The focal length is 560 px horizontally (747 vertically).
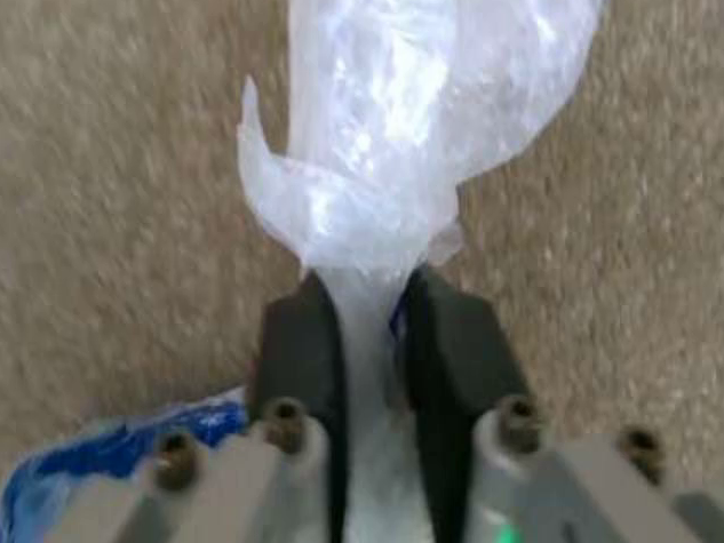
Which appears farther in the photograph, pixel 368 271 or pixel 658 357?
pixel 658 357

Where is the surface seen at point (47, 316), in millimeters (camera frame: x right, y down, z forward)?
(-93, 10, 156)

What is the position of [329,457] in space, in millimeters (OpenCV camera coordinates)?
(-5, 23, 89)

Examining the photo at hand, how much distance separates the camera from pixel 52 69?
158 mm

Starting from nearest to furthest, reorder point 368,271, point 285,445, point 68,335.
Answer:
point 285,445 < point 368,271 < point 68,335

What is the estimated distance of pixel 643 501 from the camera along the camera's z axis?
0.233 feet

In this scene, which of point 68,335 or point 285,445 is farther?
point 68,335

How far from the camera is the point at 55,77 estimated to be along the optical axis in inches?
6.23

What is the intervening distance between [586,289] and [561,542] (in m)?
0.105

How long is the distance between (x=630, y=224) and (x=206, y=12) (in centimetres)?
13.6

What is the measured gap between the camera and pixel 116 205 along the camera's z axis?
159 millimetres

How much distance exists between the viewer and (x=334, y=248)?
125 millimetres

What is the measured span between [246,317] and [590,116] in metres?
0.112

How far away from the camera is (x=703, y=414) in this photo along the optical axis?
174mm

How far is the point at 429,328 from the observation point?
11.1cm

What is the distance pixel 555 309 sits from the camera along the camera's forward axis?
0.171 meters

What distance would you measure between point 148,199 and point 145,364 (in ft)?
0.119
